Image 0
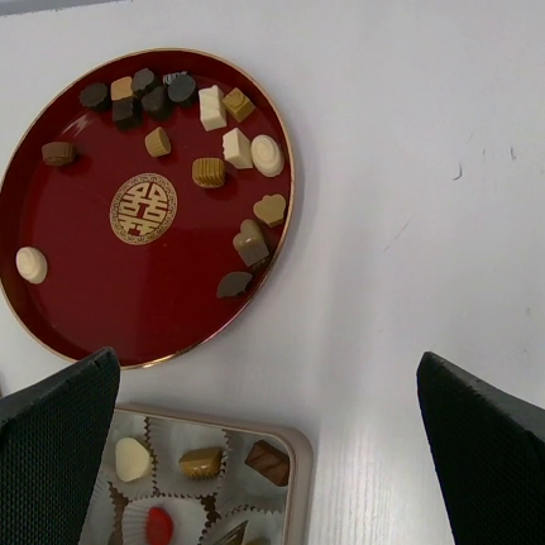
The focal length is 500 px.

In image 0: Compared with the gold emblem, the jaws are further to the right in the image.
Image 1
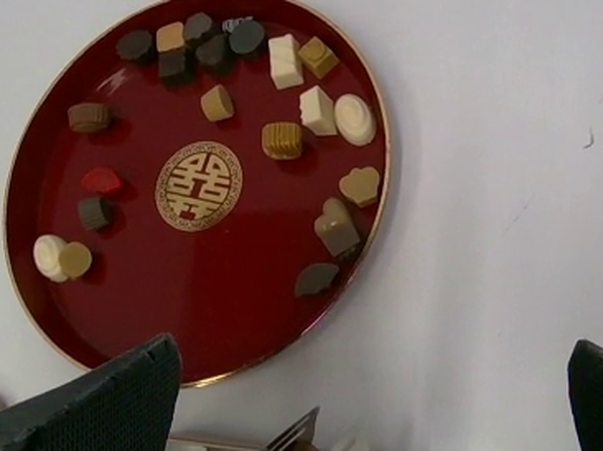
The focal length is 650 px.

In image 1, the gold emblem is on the left.
